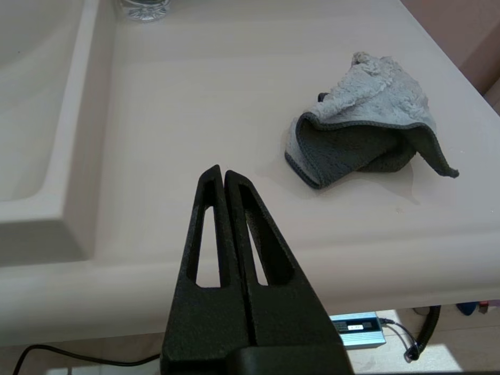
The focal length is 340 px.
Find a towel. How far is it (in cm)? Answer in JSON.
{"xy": [367, 127], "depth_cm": 25.7}
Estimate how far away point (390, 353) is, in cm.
89.4
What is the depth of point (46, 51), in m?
0.400
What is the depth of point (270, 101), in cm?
32.5
